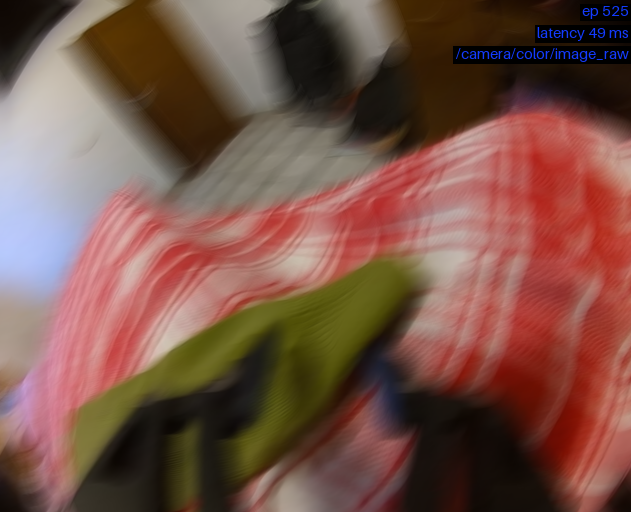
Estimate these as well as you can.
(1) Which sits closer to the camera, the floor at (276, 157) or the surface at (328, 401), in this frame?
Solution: The surface at (328, 401).
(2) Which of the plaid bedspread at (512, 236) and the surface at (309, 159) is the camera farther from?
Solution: The surface at (309, 159).
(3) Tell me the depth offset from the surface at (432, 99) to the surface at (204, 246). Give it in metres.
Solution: -0.381 m.
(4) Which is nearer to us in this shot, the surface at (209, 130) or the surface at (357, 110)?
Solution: The surface at (357, 110).
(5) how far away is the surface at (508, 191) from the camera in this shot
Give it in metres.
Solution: 0.112 m.
